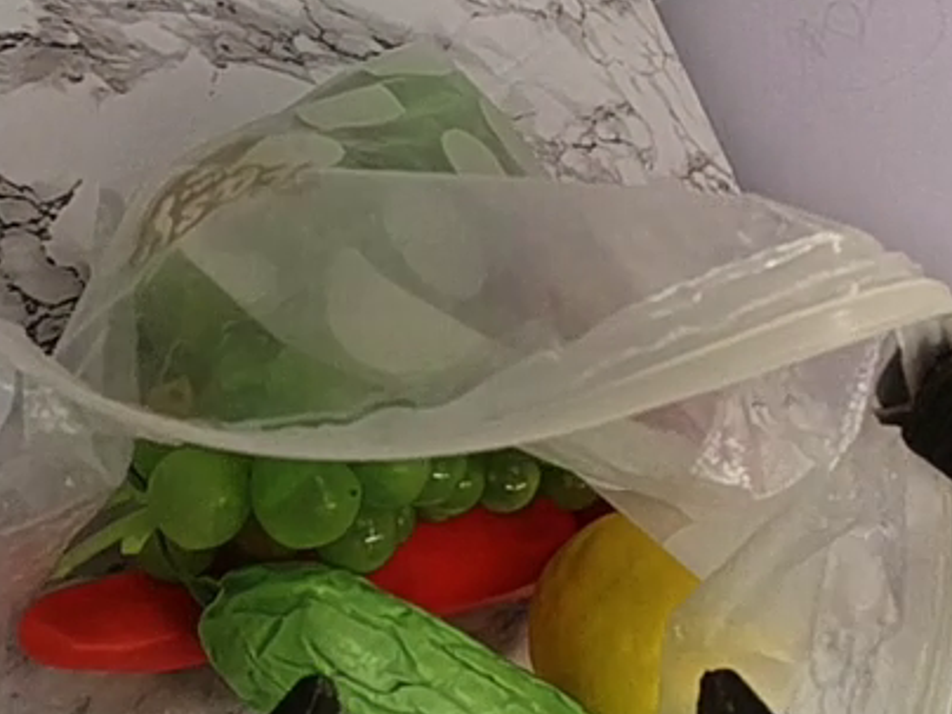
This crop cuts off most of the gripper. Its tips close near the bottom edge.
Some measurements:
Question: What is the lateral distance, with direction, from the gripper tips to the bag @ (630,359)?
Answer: right by 1.3 centimeters

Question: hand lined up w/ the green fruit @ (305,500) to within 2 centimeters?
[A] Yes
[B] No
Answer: [B] No

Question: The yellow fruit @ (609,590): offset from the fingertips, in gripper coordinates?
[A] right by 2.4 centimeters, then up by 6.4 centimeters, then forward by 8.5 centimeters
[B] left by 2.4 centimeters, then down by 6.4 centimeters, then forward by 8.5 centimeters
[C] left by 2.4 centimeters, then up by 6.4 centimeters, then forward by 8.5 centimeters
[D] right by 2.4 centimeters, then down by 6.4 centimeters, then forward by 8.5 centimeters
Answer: [D] right by 2.4 centimeters, then down by 6.4 centimeters, then forward by 8.5 centimeters

